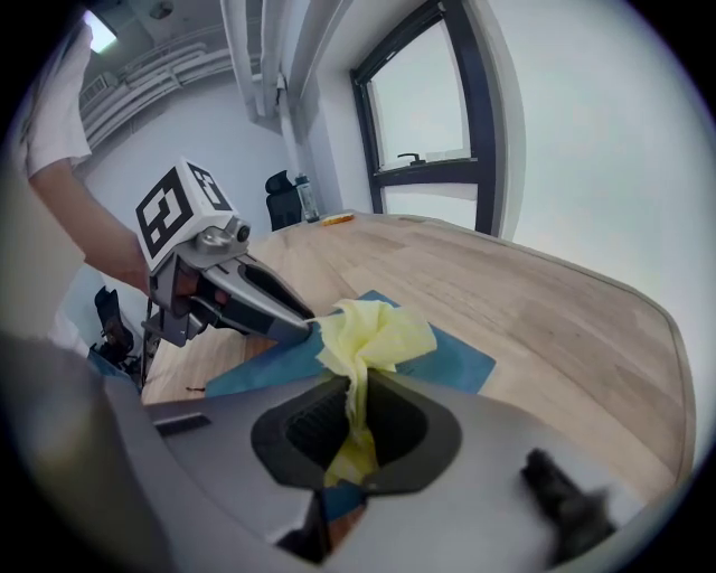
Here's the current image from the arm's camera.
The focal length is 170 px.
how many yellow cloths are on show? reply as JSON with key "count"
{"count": 1}
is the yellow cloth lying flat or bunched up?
bunched up
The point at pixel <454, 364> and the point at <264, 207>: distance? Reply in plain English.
approx 89.0 inches
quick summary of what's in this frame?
A gripper in the foreground pinches a yellow cloth above a blue mat on a wooden table, while a person holds a second gripper with black-and-white markers on the left.
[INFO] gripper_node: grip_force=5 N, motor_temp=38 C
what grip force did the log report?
5 N
